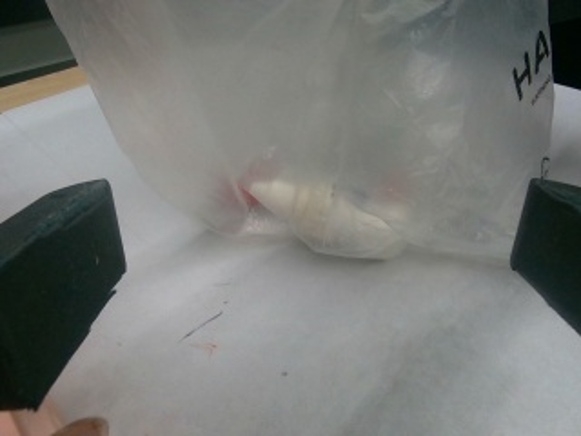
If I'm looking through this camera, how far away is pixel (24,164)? approx. 28.4 centimetres
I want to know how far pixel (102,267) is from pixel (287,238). approx. 16.1 centimetres
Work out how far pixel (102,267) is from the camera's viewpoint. approx. 7.5 centimetres
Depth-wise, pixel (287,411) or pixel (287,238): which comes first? pixel (287,411)
